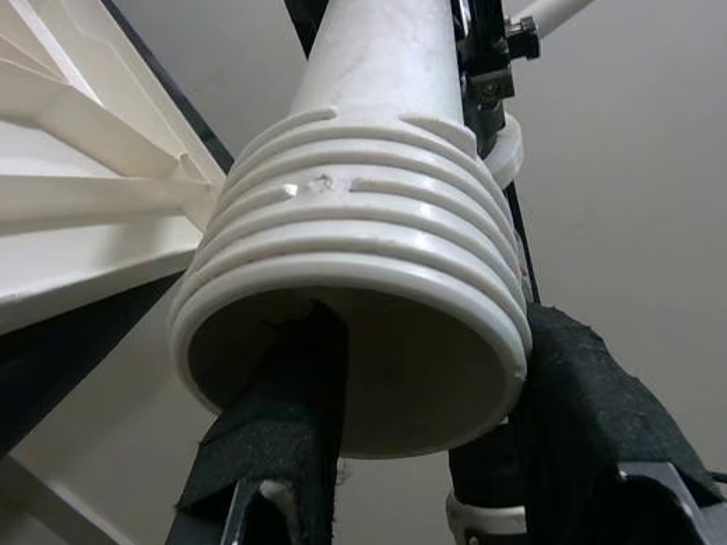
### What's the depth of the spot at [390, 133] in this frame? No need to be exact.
Roughly 81 mm.

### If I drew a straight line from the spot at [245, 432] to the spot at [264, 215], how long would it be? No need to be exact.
Just about 26 mm.

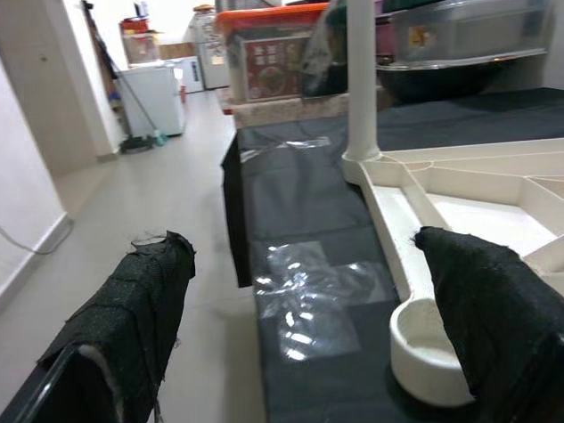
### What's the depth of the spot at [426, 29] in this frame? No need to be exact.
Roughly 929 mm.

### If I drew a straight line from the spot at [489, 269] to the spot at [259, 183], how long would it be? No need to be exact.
Just about 457 mm.

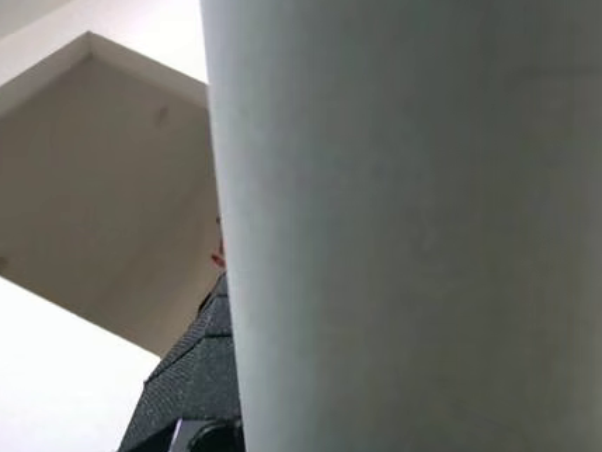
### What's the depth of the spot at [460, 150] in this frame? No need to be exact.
Roughly 49 mm.

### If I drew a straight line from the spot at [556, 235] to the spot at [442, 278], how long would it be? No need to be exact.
Just about 11 mm.

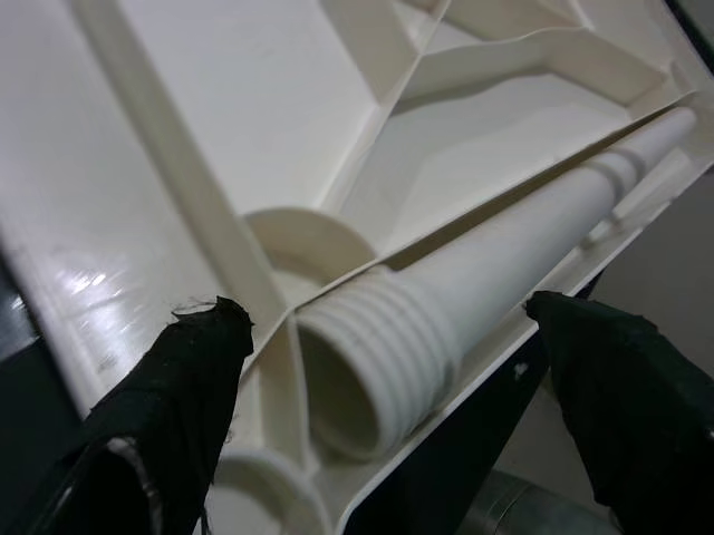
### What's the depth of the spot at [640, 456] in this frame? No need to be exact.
Roughly 68 mm.

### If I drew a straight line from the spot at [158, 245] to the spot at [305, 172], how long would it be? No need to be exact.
Just about 61 mm.

